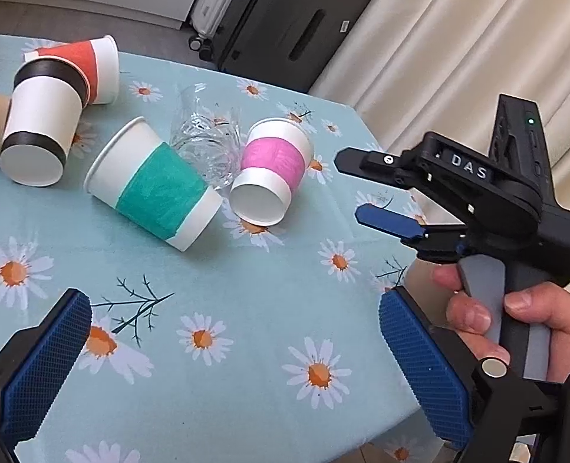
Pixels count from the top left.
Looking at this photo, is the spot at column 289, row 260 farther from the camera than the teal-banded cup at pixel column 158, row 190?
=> yes
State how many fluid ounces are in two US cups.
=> 16 fluid ounces
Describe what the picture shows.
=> Several cups, most with coloured bands, lie or stand on a light blue surface with a daisy pattern, with gripper jaws in the foreground and a hand holding a black and grey device at the right.
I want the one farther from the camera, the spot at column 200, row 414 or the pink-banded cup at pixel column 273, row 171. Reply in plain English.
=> The pink-banded cup at pixel column 273, row 171 is further away.
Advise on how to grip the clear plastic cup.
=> Close the jaws gently around its sides so that the thin plastic doesn't get crushed.
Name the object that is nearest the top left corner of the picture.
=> a cup with a red band
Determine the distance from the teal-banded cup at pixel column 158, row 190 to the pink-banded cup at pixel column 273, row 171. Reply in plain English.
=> Looks like 11.5 cm.
